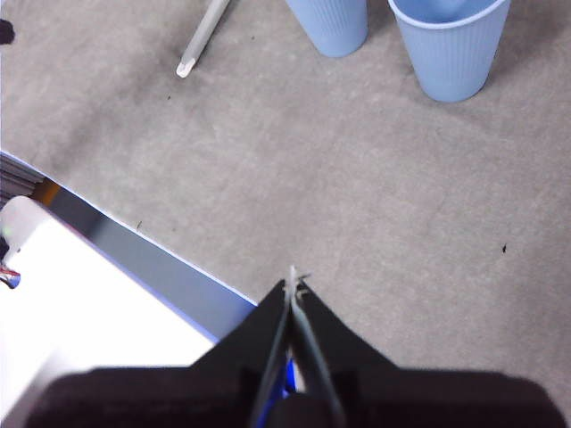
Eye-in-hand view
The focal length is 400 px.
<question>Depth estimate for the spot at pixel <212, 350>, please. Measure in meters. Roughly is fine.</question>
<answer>0.09 meters</answer>
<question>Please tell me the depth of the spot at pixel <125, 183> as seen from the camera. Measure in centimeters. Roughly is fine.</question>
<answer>47 centimeters</answer>
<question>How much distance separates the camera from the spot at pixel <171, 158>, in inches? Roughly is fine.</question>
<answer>18 inches</answer>
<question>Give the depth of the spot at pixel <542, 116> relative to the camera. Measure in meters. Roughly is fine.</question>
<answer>0.32 meters</answer>
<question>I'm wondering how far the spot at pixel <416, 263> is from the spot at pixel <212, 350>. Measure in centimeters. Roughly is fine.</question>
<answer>26 centimeters</answer>
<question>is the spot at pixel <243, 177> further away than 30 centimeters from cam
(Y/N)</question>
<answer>Y</answer>
